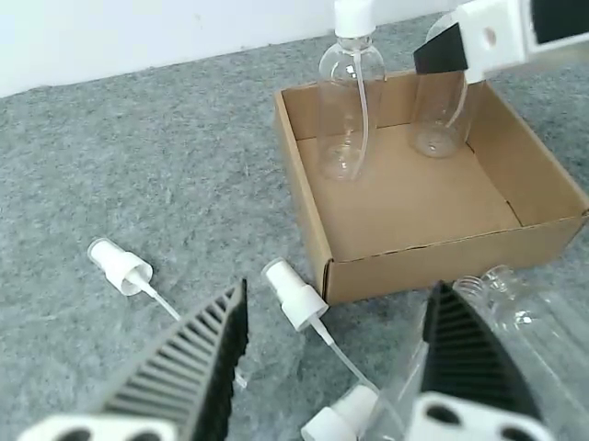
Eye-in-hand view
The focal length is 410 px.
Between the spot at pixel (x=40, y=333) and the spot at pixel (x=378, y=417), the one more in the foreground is the spot at pixel (x=378, y=417).
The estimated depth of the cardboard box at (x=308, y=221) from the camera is twenty-six centimetres.
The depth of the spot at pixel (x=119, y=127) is thirty-nine centimetres.
